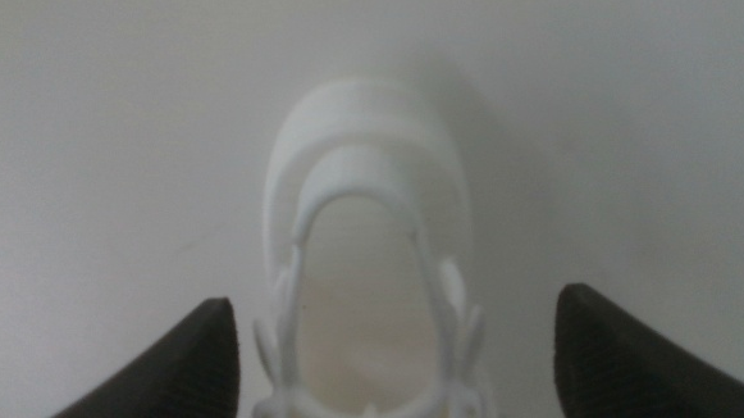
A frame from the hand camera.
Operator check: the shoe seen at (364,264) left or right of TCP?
Left

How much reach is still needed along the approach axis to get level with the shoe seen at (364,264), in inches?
About 1.8 inches

